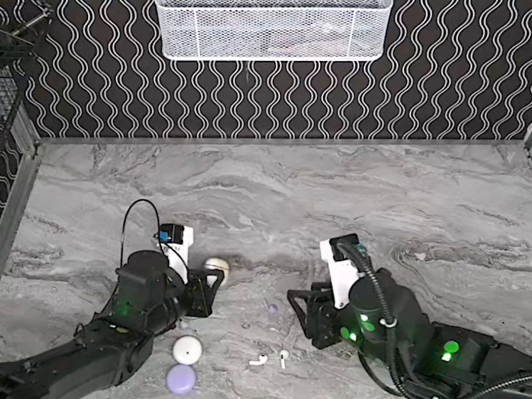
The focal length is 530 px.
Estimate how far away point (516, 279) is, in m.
1.010
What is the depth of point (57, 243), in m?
1.055
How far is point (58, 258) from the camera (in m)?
1.039
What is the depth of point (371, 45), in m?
0.917
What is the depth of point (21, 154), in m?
1.252
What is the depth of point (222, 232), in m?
1.069
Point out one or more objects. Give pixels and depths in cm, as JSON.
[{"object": "white wire mesh basket", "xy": [317, 20], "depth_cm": 96.7}, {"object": "purple round earbud case", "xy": [182, 378], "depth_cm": 87.4}]
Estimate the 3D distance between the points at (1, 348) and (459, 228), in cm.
89.6
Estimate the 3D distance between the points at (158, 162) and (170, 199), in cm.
11.9
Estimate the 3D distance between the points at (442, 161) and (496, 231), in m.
0.203
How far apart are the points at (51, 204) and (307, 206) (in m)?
0.542
